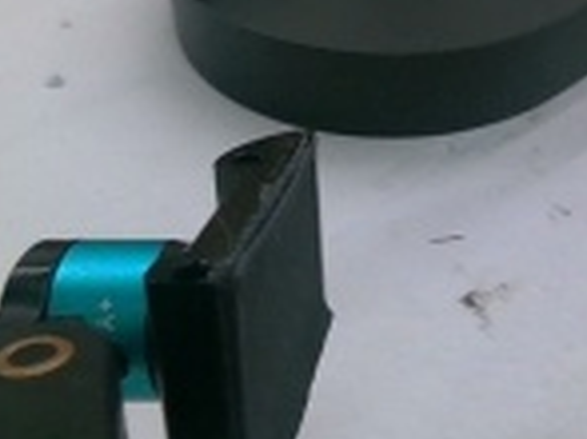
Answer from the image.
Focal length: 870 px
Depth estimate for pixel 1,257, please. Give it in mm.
234 mm
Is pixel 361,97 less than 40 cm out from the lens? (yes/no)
yes
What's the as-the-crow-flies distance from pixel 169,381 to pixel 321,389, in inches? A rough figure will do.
5 in
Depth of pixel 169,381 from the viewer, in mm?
80 mm
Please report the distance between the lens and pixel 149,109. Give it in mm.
273 mm
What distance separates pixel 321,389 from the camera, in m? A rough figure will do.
0.19 m
